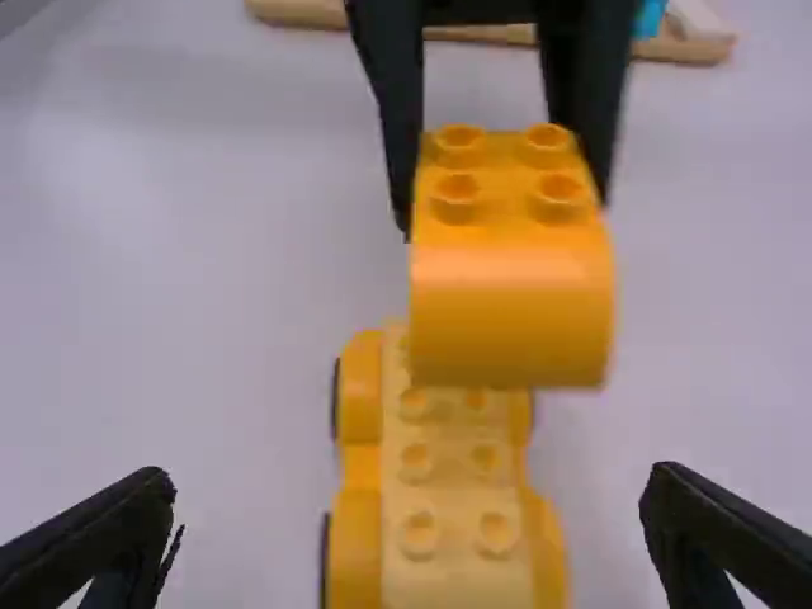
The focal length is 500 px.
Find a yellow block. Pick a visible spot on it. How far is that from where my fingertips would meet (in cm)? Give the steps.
Where the fingertips would meet: at (411, 492), depth ~ 9.5 cm
Yellow block: at (511, 272), depth ~ 7.7 cm
Forward = object depth - fingertip depth = 7.7 - 9.5 = -1.8 cm
Right of the fingertips ~ 1.5 cm
Down from the fingertips ~ -4.1 cm
Distance = sqrt(forward**2 + right**2 + down**2) = sqrt((-1.8)**2 + 1.5**2 + (-4.1)**2) = 4.7 cm
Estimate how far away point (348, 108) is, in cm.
29.6
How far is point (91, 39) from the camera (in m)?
0.329
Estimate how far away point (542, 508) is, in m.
0.121
